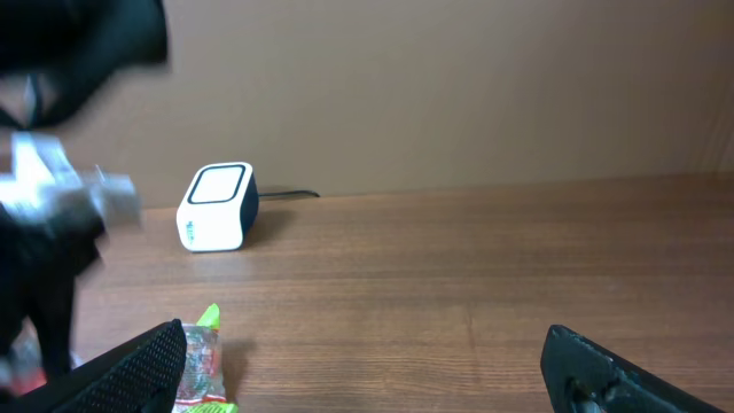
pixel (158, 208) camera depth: 66.9 cm
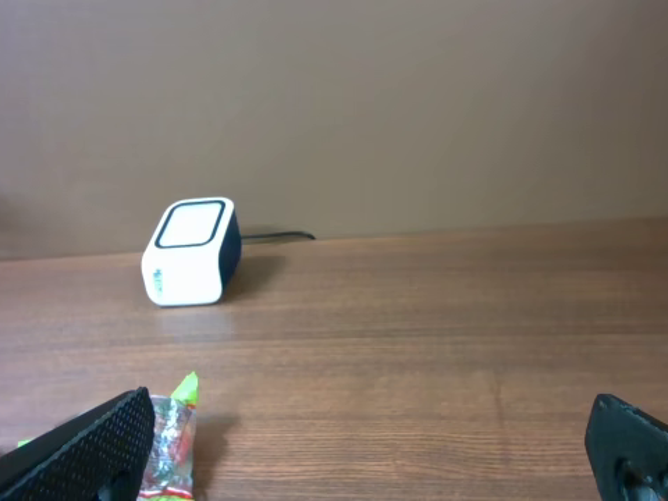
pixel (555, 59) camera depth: 49.8 cm
